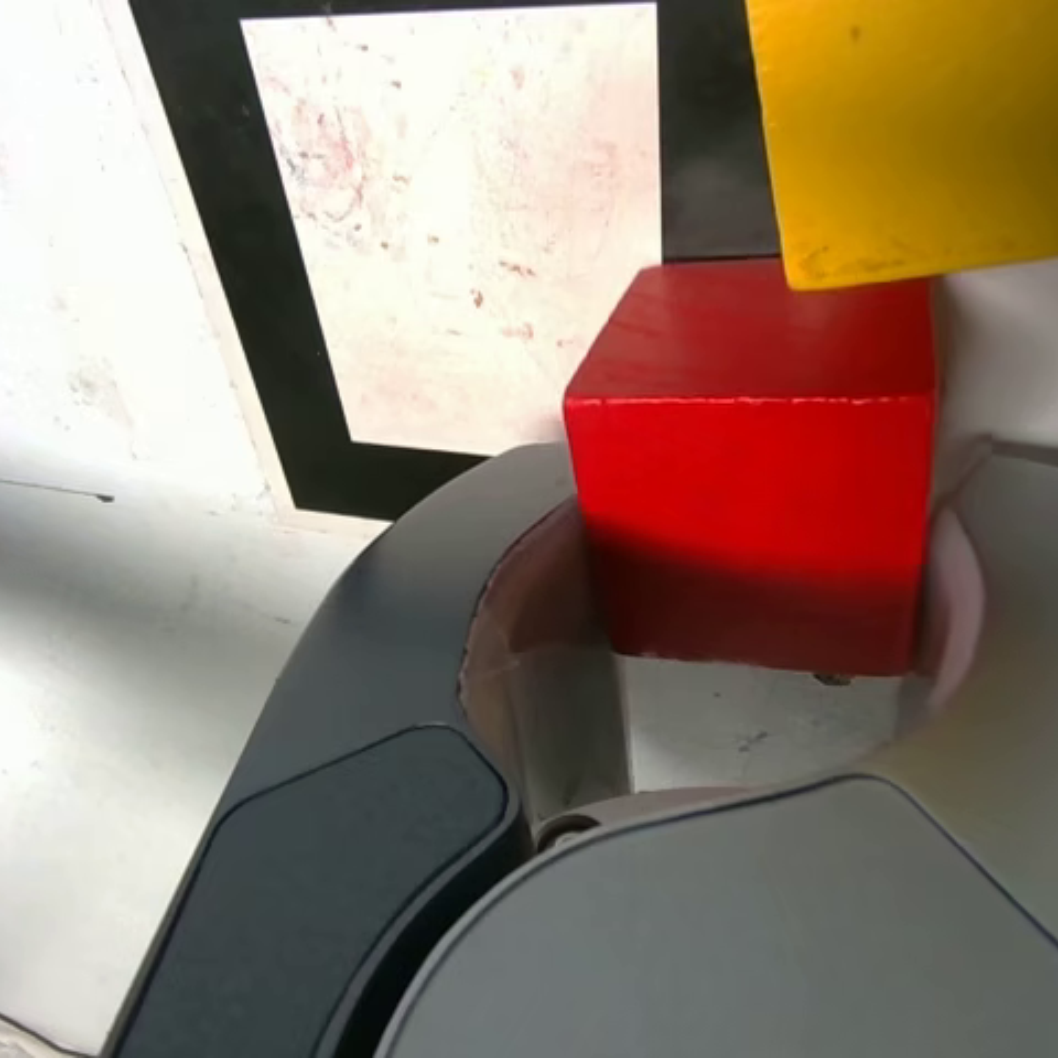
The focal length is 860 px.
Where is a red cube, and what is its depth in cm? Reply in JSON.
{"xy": [754, 474], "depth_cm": 9.5}
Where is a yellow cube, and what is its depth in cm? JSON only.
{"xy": [1006, 122], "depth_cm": 7.1}
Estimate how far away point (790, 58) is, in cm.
7.2
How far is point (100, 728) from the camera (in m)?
0.264
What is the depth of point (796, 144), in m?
0.076
